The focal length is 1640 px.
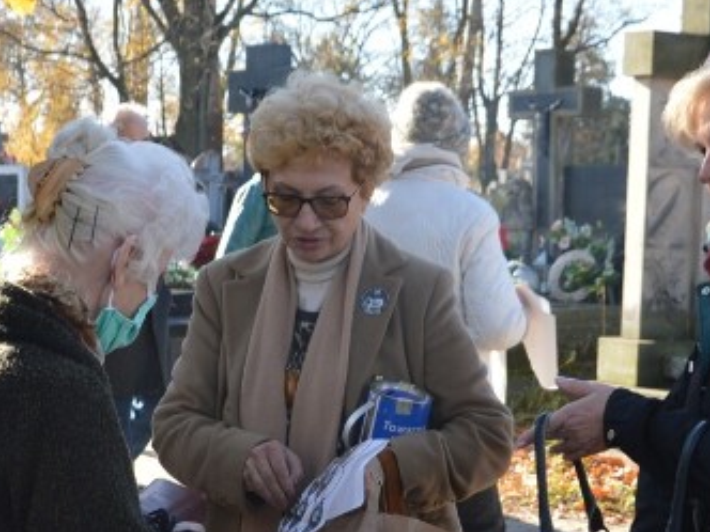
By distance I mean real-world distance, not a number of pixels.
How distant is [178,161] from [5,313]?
16.6 inches

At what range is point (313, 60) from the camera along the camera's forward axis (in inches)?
1616

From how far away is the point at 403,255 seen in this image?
10.5 ft

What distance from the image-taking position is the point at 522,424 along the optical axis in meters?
11.0

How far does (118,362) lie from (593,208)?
17295 mm

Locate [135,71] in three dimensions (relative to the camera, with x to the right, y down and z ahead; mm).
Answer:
(-3889, -3439, 29428)

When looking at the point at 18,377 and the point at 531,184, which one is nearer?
the point at 18,377

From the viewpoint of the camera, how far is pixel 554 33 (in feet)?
135

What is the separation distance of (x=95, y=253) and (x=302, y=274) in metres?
0.92

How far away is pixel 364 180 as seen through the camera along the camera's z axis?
10.3 ft

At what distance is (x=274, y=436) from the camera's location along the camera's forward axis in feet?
10.3

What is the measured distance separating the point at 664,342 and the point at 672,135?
347 inches

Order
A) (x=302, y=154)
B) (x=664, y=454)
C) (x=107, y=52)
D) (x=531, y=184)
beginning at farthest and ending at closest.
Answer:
(x=107, y=52) > (x=531, y=184) > (x=302, y=154) > (x=664, y=454)

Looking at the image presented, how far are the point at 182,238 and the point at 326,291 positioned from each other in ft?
2.51

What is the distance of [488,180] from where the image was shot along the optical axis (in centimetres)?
4178

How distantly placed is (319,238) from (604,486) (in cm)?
662

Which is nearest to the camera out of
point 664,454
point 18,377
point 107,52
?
point 18,377

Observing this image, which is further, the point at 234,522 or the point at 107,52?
the point at 107,52

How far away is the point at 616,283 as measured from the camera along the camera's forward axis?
47.7 feet

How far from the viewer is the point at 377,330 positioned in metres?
3.11

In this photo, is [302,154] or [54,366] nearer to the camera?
[54,366]

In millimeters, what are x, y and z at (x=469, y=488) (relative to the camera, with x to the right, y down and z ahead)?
(220, 427, 3117)

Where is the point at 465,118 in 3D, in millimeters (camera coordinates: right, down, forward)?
(339, -451, 5060)
